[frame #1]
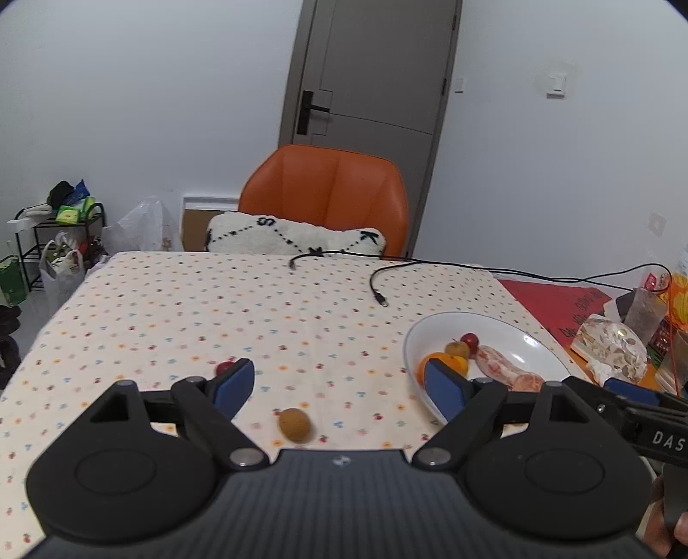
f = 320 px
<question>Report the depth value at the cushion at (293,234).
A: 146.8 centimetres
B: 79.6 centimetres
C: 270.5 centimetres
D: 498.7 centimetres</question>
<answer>B</answer>
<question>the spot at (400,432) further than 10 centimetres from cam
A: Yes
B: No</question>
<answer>A</answer>
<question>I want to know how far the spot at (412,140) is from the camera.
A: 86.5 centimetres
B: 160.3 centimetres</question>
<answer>B</answer>
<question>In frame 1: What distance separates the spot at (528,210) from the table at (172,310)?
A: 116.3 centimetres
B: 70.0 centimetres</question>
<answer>A</answer>
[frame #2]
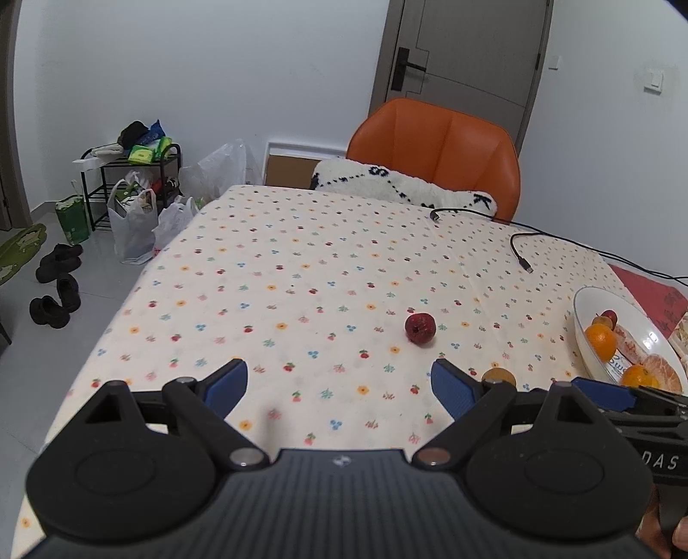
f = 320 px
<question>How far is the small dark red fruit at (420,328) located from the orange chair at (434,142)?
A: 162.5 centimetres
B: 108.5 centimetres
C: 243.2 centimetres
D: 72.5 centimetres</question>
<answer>D</answer>
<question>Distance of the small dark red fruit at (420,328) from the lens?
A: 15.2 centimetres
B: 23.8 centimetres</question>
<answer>B</answer>
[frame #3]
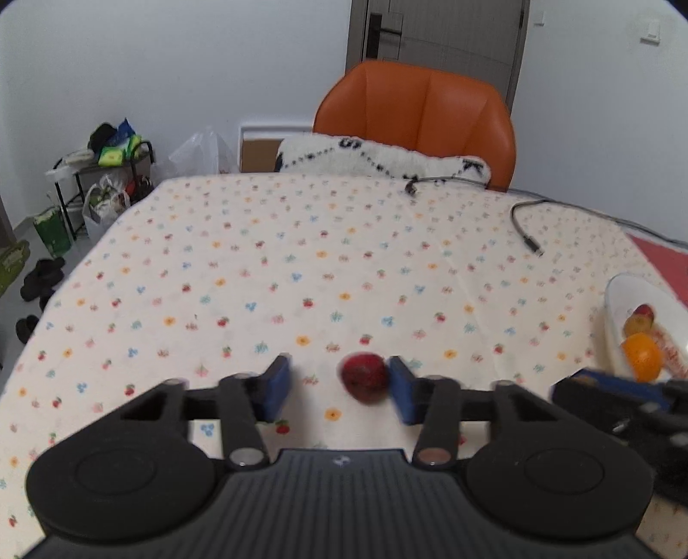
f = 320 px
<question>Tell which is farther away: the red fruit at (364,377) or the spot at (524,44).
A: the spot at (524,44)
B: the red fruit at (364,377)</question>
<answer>A</answer>
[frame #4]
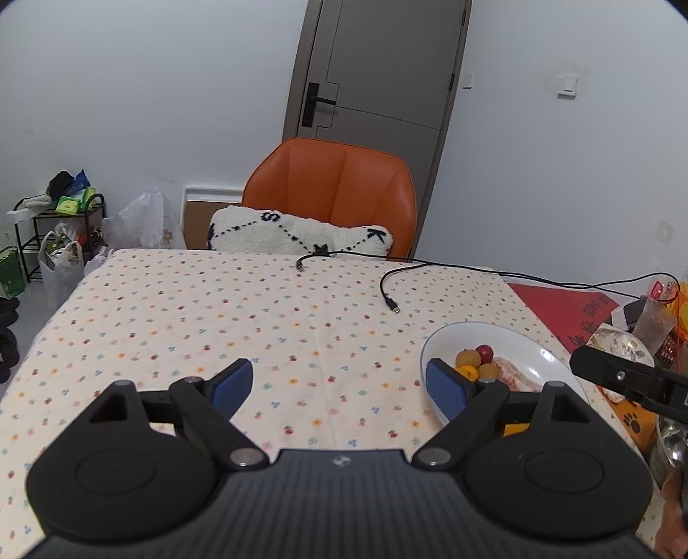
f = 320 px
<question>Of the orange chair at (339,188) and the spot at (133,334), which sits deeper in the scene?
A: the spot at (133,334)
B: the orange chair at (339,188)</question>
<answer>B</answer>
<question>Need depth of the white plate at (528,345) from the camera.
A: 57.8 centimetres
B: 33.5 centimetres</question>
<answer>B</answer>
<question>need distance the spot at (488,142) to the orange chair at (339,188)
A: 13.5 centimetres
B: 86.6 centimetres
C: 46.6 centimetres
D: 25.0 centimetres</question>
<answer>B</answer>
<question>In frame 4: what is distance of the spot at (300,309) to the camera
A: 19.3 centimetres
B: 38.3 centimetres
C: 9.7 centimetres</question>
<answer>B</answer>
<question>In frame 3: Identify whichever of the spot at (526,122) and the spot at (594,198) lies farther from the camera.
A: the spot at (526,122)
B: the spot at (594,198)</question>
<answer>A</answer>
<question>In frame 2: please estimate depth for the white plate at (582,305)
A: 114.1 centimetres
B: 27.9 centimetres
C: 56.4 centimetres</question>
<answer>B</answer>
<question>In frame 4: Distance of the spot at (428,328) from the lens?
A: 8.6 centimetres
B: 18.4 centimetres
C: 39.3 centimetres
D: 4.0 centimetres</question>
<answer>C</answer>
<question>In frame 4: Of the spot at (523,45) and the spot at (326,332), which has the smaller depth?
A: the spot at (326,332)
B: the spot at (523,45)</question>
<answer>A</answer>
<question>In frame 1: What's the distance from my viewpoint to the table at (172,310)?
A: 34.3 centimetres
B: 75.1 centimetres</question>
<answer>A</answer>
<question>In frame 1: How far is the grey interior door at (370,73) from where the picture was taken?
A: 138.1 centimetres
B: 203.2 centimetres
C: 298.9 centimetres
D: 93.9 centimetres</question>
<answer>A</answer>
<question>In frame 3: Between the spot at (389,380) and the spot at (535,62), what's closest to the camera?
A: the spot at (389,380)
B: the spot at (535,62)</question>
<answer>A</answer>
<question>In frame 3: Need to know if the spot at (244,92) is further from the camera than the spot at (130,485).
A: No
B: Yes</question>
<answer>B</answer>
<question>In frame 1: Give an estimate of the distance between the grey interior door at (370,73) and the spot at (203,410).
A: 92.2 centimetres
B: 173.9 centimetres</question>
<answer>B</answer>
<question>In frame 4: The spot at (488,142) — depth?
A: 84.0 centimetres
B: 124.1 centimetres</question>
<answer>B</answer>
